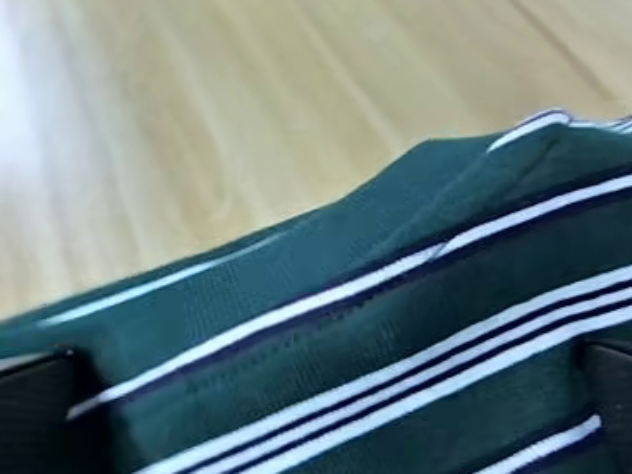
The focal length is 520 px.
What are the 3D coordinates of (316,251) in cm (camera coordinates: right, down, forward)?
(0.0, 0.3, 10.7)

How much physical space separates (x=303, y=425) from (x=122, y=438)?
31 mm

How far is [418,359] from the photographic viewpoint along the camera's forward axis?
3.77 inches

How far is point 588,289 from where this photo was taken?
99mm

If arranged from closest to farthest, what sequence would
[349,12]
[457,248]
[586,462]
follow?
1. [586,462]
2. [457,248]
3. [349,12]

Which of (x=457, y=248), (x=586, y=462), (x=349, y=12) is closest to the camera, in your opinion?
(x=586, y=462)

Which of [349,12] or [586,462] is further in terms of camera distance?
[349,12]

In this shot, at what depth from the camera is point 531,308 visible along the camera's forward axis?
0.323 feet

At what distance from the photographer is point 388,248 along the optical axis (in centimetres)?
10.4

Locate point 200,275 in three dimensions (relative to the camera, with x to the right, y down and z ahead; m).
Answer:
(-0.024, 0.008, 0.109)

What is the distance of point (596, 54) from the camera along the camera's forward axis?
5.12 inches

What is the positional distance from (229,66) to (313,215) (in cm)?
6.0

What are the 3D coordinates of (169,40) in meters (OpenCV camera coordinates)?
(-0.042, -0.056, 0.161)

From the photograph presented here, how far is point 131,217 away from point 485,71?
0.307 ft

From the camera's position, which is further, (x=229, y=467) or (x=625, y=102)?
(x=625, y=102)

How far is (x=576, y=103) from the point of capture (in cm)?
12.2

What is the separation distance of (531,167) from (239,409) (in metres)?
0.075

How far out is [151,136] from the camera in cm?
14.1

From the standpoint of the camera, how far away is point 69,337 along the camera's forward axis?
9.8 centimetres

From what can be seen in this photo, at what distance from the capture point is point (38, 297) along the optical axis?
0.118 m

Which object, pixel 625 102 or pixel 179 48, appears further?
pixel 179 48

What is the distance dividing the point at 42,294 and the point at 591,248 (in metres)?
0.117
